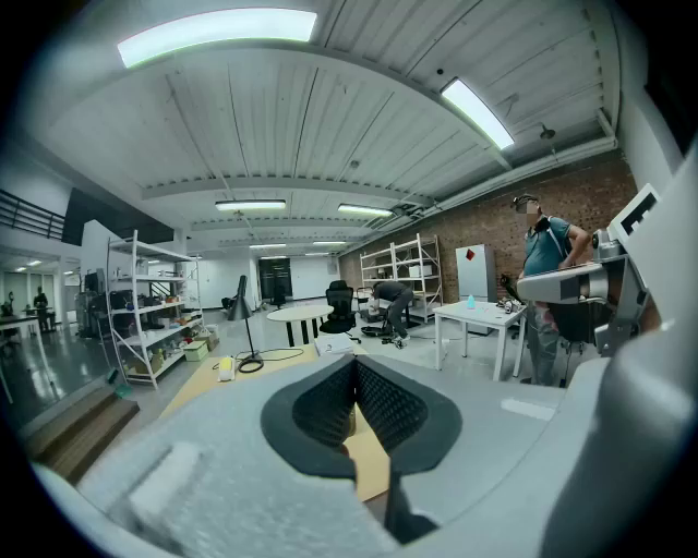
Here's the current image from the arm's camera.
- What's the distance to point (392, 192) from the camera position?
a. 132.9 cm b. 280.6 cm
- b.
